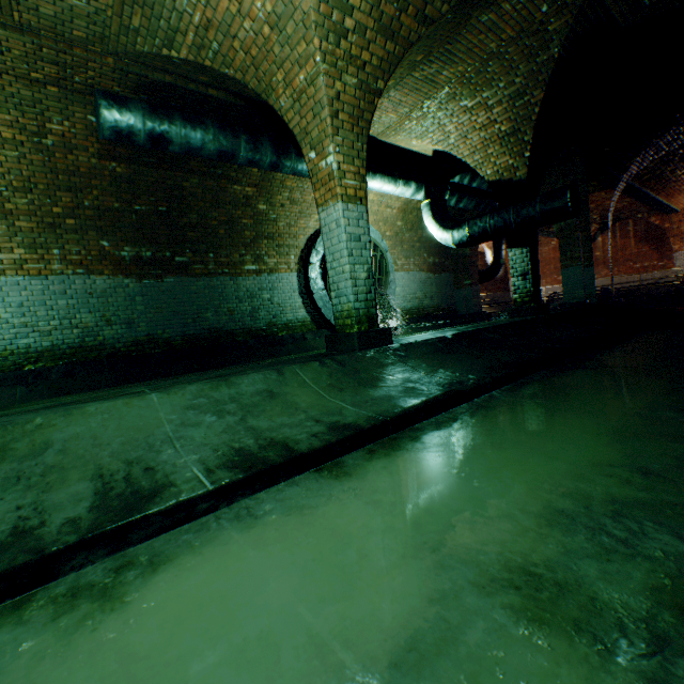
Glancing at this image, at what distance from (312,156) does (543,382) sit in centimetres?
373

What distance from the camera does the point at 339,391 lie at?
3.14 meters

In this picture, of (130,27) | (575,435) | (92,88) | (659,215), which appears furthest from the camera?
(659,215)

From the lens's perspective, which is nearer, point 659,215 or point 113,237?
point 113,237

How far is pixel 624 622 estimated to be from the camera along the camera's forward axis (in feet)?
2.87

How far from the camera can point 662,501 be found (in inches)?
52.7

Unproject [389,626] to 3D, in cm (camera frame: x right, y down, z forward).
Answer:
(13, 79, 95)

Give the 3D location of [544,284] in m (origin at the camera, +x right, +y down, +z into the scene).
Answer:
(14.90, -4.21, 25.16)

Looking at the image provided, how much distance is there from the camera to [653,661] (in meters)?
0.78

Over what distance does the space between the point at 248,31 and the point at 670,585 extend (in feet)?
18.0

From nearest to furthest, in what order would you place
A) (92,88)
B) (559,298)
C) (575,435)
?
(575,435)
(92,88)
(559,298)

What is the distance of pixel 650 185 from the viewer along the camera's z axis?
13.4 metres

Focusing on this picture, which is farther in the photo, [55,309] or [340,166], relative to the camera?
[55,309]

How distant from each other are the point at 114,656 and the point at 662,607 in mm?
1494

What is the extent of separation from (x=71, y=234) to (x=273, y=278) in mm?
4198

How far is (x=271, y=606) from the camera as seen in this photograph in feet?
3.49

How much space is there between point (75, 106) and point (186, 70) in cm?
200

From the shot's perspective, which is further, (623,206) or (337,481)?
(623,206)

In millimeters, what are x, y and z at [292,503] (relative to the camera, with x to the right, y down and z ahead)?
(-243, 793, 1675)

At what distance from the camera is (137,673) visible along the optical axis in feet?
2.95

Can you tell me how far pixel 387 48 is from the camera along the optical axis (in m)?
4.02

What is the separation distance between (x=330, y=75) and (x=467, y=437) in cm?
401

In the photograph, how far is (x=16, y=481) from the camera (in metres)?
1.82
